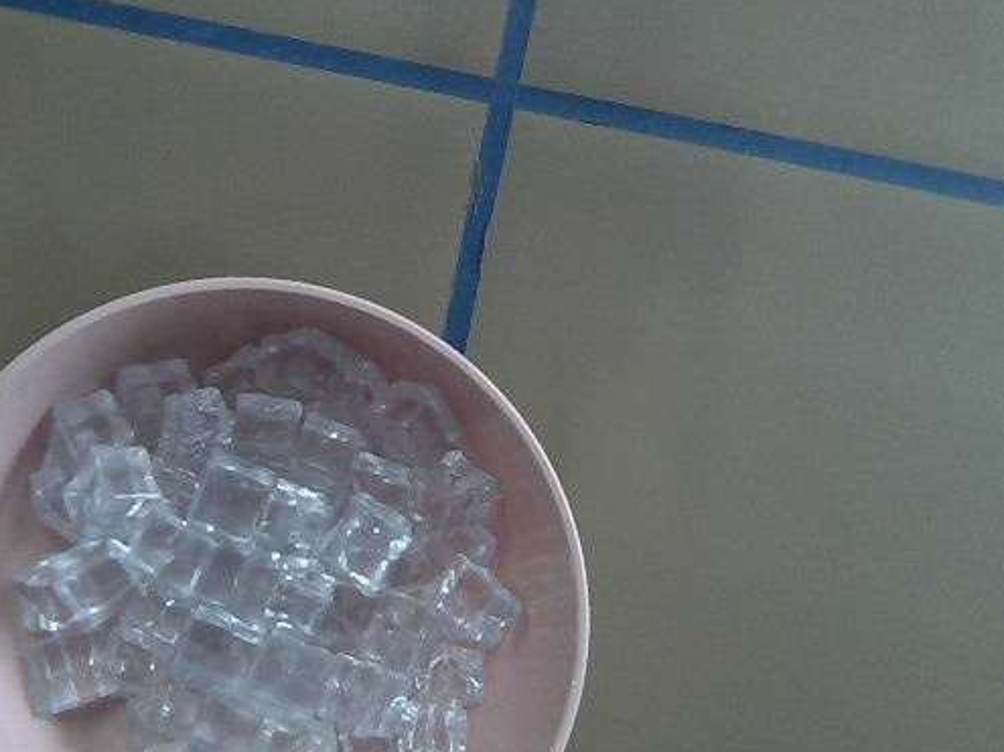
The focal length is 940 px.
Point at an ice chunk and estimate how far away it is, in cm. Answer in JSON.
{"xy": [90, 420], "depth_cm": 31.2}
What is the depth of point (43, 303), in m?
0.368
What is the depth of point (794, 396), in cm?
37.3
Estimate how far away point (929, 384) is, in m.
0.374
